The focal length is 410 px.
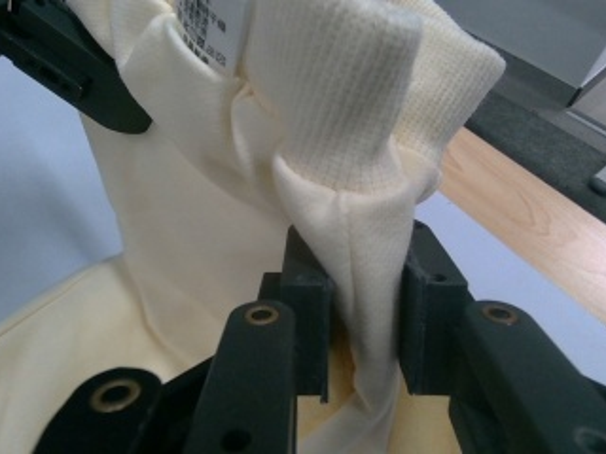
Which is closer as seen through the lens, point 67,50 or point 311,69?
point 311,69

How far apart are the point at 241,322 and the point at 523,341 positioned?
0.044 meters

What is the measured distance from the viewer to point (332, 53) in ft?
0.197

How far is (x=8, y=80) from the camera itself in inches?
13.87

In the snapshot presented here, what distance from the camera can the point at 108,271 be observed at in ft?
0.703

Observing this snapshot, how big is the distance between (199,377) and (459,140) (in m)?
0.347

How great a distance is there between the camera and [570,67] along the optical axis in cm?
132.1

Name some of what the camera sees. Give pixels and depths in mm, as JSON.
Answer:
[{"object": "label", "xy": [214, 23], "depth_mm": 73}]

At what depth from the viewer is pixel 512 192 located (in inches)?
12.85

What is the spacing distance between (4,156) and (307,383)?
0.322 m

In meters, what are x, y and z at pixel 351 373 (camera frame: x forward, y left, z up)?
(0.090, -0.011, -0.032)

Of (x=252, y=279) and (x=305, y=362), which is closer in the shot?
(x=305, y=362)

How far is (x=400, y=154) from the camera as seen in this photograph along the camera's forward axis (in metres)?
0.080

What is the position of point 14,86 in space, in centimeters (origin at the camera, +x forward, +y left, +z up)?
(34.8, 24.0, 11.7)

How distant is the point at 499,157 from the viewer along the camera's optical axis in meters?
0.350

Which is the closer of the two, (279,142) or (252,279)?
(279,142)

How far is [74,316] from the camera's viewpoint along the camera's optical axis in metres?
0.203

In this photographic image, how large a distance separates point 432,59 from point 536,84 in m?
1.630
